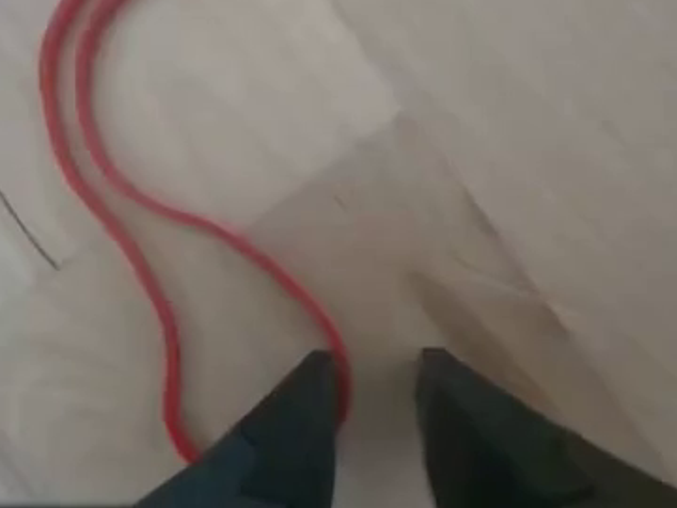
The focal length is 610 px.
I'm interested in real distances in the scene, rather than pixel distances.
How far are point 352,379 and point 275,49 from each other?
54mm

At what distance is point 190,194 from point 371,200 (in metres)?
0.029

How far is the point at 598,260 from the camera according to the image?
3.97 inches

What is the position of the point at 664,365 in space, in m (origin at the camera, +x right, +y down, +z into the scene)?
(0.054, 0.019, 0.101)

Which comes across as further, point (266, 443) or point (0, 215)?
point (0, 215)

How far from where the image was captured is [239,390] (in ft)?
0.331

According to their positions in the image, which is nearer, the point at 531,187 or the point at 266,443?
the point at 266,443

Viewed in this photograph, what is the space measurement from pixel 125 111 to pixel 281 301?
0.040m

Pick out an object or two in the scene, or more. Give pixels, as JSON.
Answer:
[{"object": "strand", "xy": [314, 307]}]

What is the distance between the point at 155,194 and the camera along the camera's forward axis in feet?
0.328

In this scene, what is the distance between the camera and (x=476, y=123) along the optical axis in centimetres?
10.0

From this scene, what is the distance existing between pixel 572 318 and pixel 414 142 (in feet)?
0.127

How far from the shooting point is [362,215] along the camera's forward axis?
100mm

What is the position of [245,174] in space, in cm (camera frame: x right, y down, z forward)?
(-1.5, -1.3, 10.0)

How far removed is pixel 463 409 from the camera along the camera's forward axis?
8.3cm

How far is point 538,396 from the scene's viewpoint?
0.102 metres

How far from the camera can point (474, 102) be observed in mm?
100
